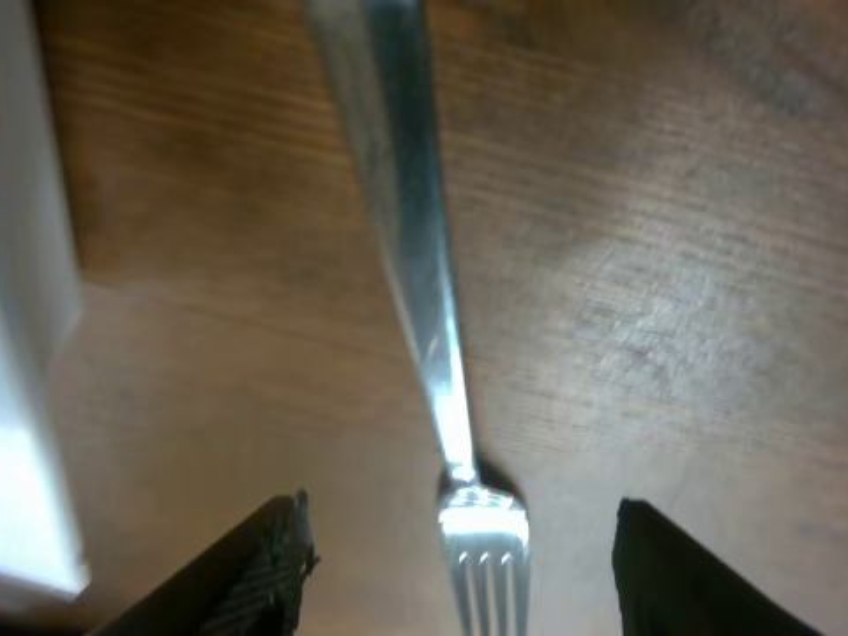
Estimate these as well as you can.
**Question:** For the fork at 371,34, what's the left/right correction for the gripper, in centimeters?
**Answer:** left: 1.3 cm

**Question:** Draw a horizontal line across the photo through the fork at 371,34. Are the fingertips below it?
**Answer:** yes

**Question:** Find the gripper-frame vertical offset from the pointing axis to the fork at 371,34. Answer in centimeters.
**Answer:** up: 7.4 cm

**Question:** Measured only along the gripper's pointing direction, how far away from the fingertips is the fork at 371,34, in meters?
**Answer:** approx. 0.030 m

